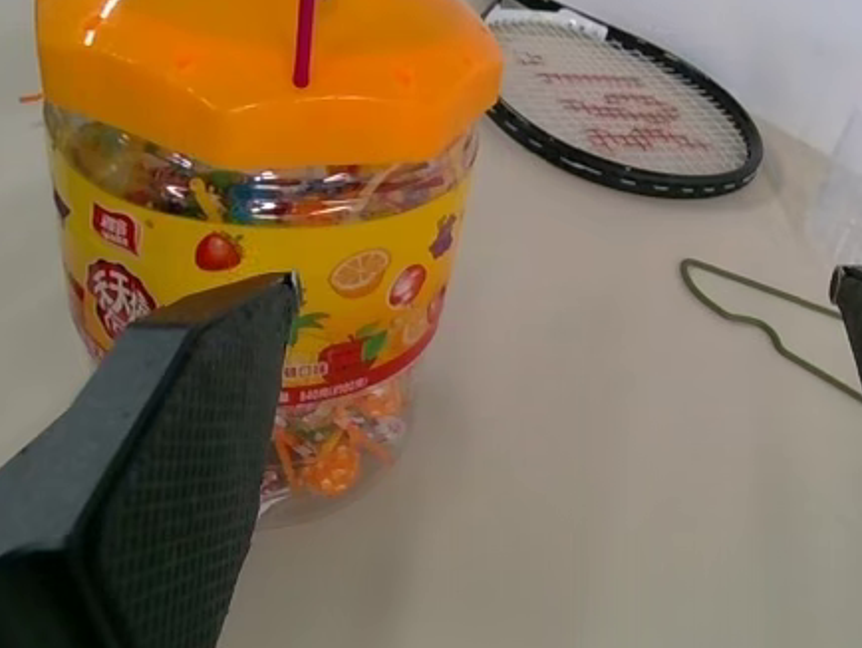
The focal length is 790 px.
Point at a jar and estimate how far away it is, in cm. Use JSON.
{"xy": [203, 173], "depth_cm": 23.0}
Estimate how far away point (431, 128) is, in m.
0.245
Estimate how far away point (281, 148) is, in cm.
22.3
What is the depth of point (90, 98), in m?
0.225
